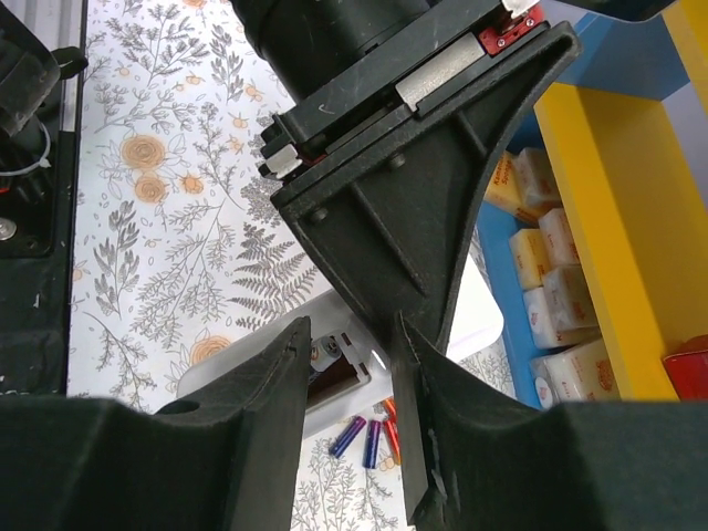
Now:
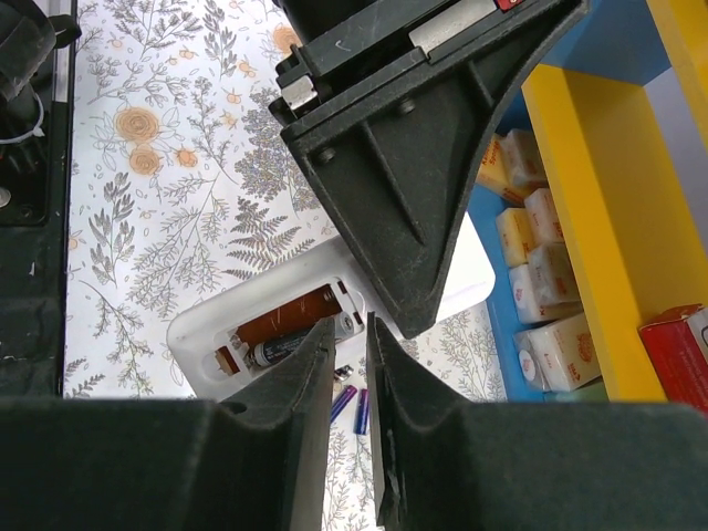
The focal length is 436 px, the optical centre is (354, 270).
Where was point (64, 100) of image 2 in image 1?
[71, 129]
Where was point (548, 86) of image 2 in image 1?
[561, 105]
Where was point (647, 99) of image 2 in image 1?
[666, 114]
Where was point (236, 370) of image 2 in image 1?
hidden
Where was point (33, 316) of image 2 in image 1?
[37, 350]
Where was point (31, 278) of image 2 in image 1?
[35, 310]
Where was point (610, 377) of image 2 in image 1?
hidden
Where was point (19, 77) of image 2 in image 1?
[21, 112]
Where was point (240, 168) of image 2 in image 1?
[246, 194]
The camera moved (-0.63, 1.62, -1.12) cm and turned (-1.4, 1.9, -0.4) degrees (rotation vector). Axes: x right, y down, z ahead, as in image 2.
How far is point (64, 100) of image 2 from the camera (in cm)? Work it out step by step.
Match in image 1: (71, 129)
Lens distortion: small
With the camera's turn undone = (71, 129) rotated by (1.4, -1.9, 0.4) degrees = (49, 112)
Disparity in x = 49 - 64 = -15 px
Pixels from centre = 49 - 354 = -305 px
Depth = (focal length · move right - pixels from centre · move ahead) / disparity = (436 · (-0.63) - (-305) · (-1.12)) / (-15) = (-274.68 - 341.6) / (-15) = -616.28 / (-15) = 41.1 cm
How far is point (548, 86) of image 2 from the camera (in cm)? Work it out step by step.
Match in image 1: (561, 105)
Lens distortion: small
With the camera's turn undone = (561, 105) rotated by (1.4, -1.9, 0.4) degrees = (547, 97)
Disparity in y = 97 - 86 = 11 px
Pixels from centre = 97 - 270 = -173 px
Depth = (focal length · move down - pixels from centre · move ahead) / disparity = (436 · 1.62 - (-173) · (-1.12)) / 11 = (706.32 - 193.76) / 11 = 512.56 / 11 = 46.6 cm
